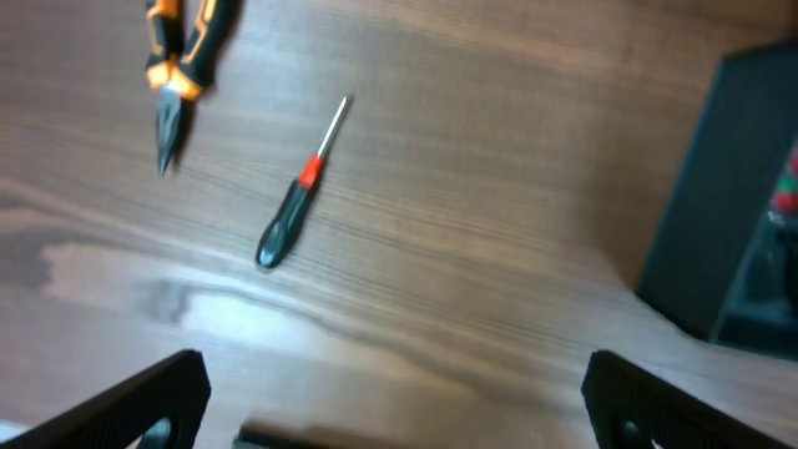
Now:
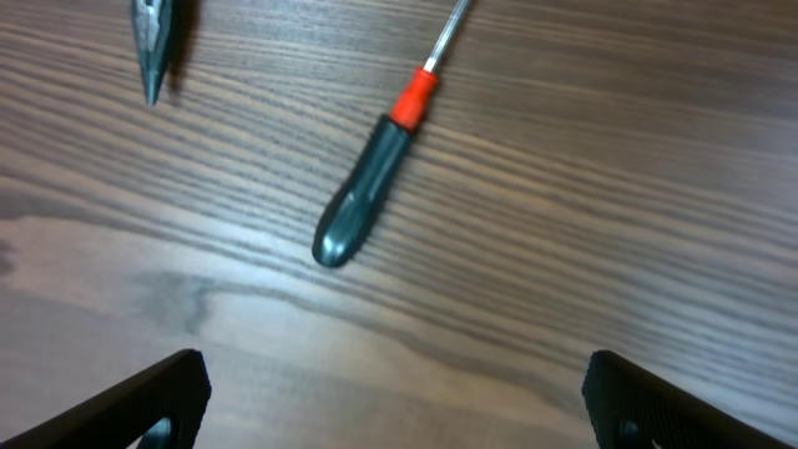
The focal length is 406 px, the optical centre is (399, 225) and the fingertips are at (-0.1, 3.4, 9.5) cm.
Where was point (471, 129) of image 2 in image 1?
[347, 185]
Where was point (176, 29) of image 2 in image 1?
[179, 133]
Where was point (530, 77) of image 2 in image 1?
[376, 158]
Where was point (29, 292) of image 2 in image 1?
[61, 297]
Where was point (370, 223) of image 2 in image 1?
[292, 241]
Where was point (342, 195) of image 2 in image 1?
[272, 225]
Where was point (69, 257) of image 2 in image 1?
[94, 271]
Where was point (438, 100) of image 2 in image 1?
[327, 169]
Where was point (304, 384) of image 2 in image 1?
[252, 357]
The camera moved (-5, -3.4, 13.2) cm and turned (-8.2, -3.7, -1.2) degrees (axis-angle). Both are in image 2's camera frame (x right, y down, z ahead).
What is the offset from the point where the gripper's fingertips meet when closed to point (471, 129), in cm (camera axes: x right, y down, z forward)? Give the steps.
Match in image 1: (347, 185)
Lens distortion: small
With the camera's turn undone = (347, 185) rotated by (8.2, 3.7, 1.2) degrees = (374, 125)
Disparity in x = 374 - 471 = -97 px
Pixels from centre = 374 - 399 = -25 px
Depth = (focal length * move right - pixels from centre * move ahead) / disparity = (406 * (-5) - (-25) * 13.2) / (-97) = (-2030 - (-330)) / (-97) = -1700 / (-97) = 17.5 cm
Right of the camera = (x - centre x) * depth / focal length = (471 - 399) * 17.5 / 406 = 3.1 cm
Down from the camera = (y - centre y) * depth / focal length = (129 - 225) * 17.5 / 406 = -4.1 cm
From the fingertips = (right, down, depth) - fingertips = (3.1, -4.1, 17.5) - (-0.1, 3.4, 9.5) = (3.2, -7.5, 8.0) cm
If I closed now, would that point be between the fingertips? no
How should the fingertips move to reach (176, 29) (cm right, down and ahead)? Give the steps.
Match in image 1: (179, 133)
Lens distortion: small
With the camera's turn undone = (179, 133) rotated by (8.2, 3.7, 1.2) degrees = (206, 69)
Disparity in y = 69 - 29 = 40 px
Pixels from centre = 69 - 225 = -156 px
Depth = (focal length * move down - pixels from centre * move ahead) / disparity = (406 * (-3.4) - (-156) * 13.2) / 40 = (-1380.4 - (-2059.2)) / 40 = 678.8 / 40 = 17.0 cm
Right of the camera ≈ -9.5 cm
Down from the camera ≈ -8.3 cm
From the fingertips = (right, down, depth) - fingertips = (-9.5, -8.3, 17.0) - (-0.1, 3.4, 9.5) = (-9.4, -11.7, 7.5) cm
If I closed now, would that point be between the fingertips? no
